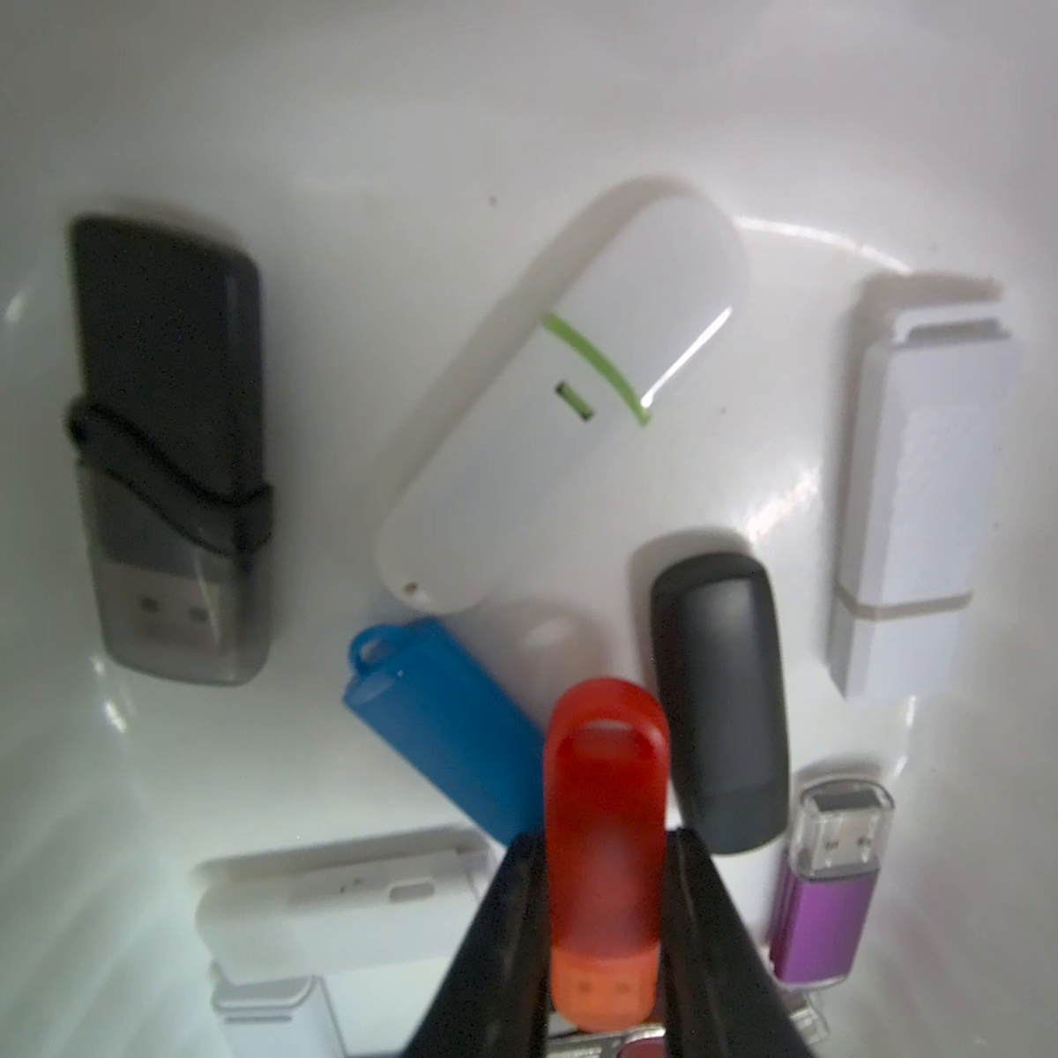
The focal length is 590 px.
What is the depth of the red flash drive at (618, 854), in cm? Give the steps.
True size ≈ 1.7 cm
Endpoints: (547, 854), (664, 854)
Apparent size = 664 − 547 = 117 px
Distance from the camera = focal length × true size ÷ apparent size = 590 × 1.7 ÷ 117 = 8.6 cm
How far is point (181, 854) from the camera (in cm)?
10.9
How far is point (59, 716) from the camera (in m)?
0.094
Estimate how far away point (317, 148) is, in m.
0.064
